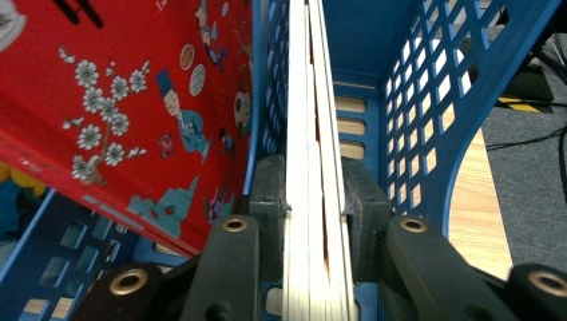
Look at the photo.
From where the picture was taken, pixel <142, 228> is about 12.7 cm away.
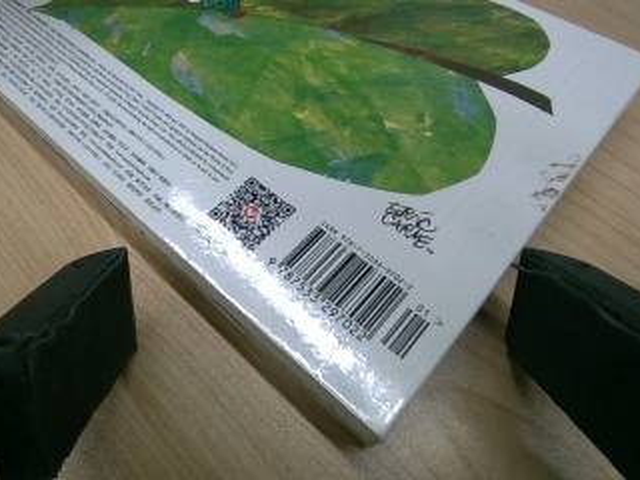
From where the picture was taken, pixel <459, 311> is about 9.2 cm away.
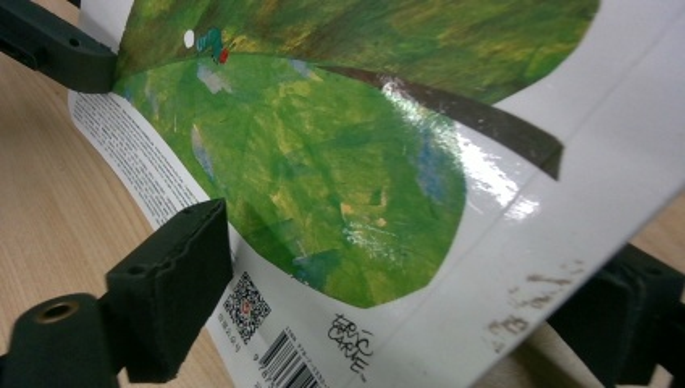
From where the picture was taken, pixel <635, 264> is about 6.9 cm away.
